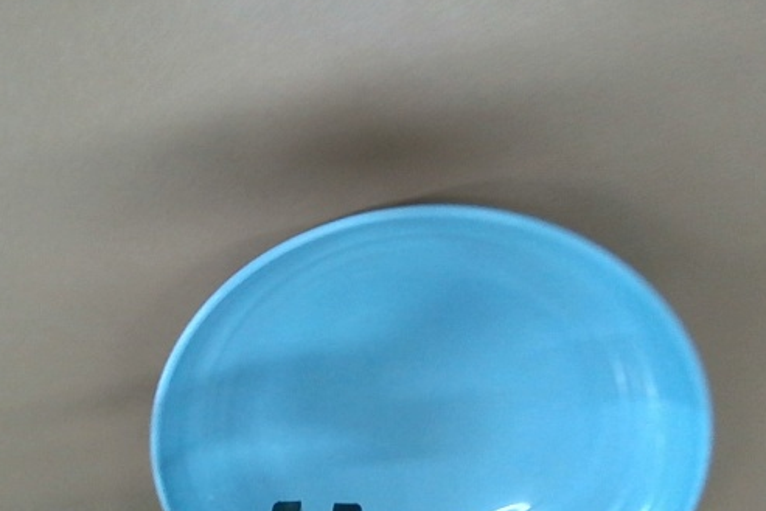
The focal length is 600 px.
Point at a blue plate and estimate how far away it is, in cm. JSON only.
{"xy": [452, 368], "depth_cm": 22.4}
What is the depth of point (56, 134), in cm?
19.7
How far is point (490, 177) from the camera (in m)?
0.199
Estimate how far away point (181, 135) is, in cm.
19.6
